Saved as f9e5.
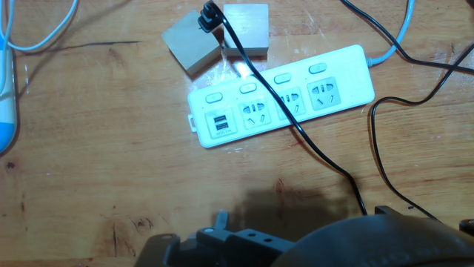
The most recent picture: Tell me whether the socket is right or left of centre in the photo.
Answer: right
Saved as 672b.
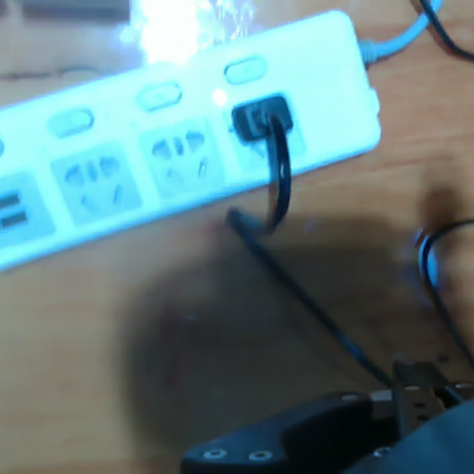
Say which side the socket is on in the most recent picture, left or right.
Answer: left
